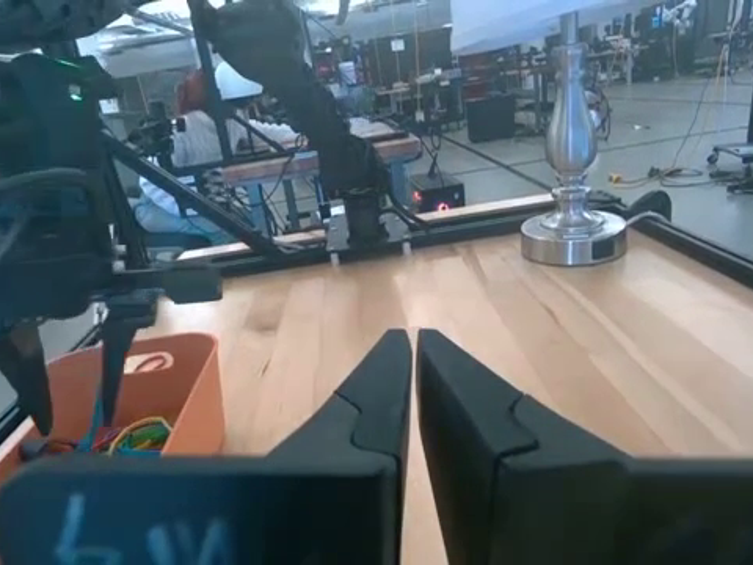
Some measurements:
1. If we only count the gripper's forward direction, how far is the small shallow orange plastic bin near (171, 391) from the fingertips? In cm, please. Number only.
25.8
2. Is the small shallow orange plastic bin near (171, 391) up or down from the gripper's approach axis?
down
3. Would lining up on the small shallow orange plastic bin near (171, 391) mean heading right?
no
